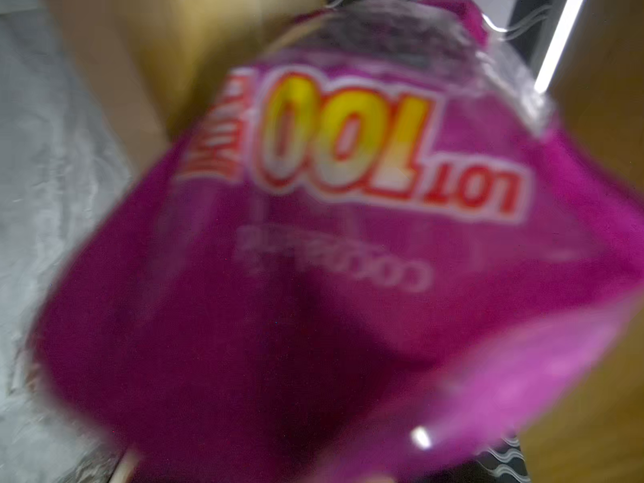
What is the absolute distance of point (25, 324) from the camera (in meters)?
0.159

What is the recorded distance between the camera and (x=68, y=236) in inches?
7.01

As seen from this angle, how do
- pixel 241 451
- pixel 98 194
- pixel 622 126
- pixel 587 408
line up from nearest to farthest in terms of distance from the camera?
pixel 241 451
pixel 622 126
pixel 587 408
pixel 98 194

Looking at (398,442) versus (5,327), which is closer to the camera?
(398,442)

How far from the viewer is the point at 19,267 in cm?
15.3

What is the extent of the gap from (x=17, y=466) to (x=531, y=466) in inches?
13.18

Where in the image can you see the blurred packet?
[351, 258]

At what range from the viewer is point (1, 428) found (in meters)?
0.153

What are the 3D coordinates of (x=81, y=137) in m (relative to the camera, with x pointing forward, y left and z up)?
(0.181, 0.169, 0.069)

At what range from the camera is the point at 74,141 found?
0.176m

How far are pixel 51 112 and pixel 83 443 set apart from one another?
0.221 m

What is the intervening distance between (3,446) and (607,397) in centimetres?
33.2

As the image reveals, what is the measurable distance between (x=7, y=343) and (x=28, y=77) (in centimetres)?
14.5

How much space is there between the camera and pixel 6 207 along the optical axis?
145 mm

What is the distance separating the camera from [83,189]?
7.28 inches

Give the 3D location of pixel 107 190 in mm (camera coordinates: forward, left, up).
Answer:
(203, 167, 37)

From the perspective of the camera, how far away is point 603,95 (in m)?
0.151
